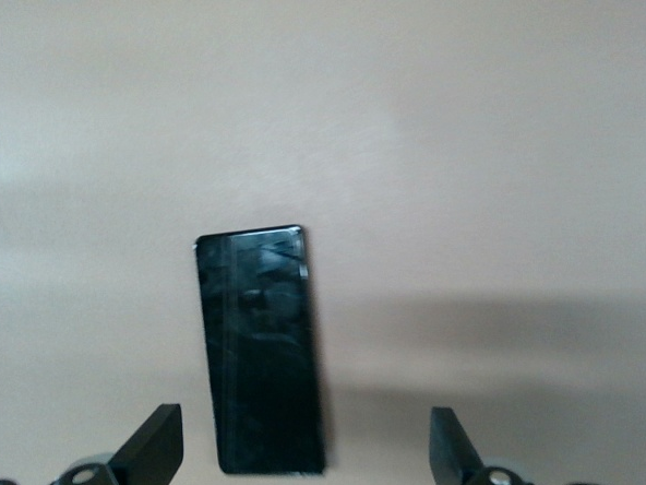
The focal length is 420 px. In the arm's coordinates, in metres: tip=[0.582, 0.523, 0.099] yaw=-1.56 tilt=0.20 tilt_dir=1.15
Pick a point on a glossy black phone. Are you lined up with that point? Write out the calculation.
Glossy black phone: at (253, 272)
Spot straight below the gripper: (350, 351)
Gap right in the image ≈ -0.061 m
Gap up in the image ≈ 0.052 m
Image right, in the arm's axes = (cos(yaw), sin(yaw)) = (cos(-1.56), sin(-1.56)) = (0.011, -1.000)
Image up, in the arm's axes = (-sin(yaw), cos(yaw)) = (1.000, 0.011)
Move = gap right * image right + gap up * image up = -0.061 * (0.011, -1.000) + 0.052 * (1.000, 0.011) = (0.051, 0.062) m
Goal = tip + move = (0.582, 0.523) + (0.051, 0.062) = (0.633, 0.585) m
Distance to move = sqrt(0.051^2 + 0.062^2) = 0.080 m
Lined up (within 0.02 m)? 0.080 >= 0.02, so no
